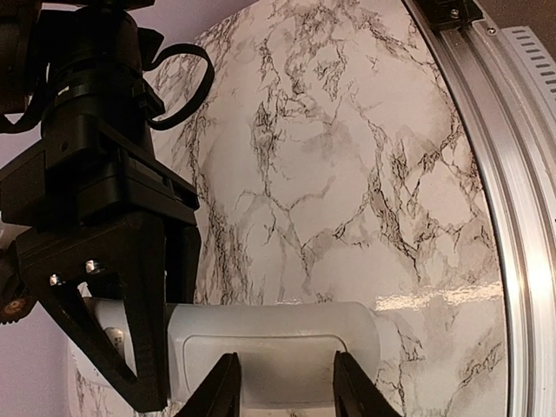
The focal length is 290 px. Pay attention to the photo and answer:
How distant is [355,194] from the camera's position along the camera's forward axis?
0.253m

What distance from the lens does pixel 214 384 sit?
0.233 feet

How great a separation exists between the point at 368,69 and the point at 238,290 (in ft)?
0.899

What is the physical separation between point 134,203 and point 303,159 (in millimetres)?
225

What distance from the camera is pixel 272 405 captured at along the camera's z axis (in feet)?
0.319

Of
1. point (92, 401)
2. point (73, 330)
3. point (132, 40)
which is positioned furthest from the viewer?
point (92, 401)

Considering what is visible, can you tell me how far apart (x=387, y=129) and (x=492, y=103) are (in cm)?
10.7

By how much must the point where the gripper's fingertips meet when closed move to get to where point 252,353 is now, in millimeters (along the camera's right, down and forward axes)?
(-12, -3, 4)

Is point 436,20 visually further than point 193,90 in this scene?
No

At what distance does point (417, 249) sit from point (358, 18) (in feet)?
1.009

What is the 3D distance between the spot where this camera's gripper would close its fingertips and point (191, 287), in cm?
6.1

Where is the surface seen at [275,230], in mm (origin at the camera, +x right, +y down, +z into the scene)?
(-7, 15, 284)

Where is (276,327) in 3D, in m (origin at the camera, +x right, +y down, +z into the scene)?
(-0.002, 0.040, 0.099)

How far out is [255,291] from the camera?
275 millimetres

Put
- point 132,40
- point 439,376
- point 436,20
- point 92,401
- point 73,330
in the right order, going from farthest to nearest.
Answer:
1. point 92,401
2. point 436,20
3. point 439,376
4. point 132,40
5. point 73,330

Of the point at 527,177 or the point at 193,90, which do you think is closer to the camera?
the point at 527,177

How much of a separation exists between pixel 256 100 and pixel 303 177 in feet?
0.473

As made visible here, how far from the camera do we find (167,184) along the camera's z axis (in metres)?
0.123

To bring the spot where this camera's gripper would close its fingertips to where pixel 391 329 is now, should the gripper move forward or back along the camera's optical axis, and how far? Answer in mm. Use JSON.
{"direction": "forward", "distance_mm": 111}

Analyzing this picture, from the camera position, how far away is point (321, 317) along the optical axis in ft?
0.331

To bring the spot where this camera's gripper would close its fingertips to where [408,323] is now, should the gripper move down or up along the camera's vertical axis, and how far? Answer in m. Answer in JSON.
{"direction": "down", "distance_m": 0.030}

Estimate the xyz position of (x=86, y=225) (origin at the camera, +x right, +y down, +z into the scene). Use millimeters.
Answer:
(-67, 4, 84)

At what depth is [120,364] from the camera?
9.5 cm

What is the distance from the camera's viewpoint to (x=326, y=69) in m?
0.318

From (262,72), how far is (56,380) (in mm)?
724

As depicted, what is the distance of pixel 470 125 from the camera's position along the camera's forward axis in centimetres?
21.5
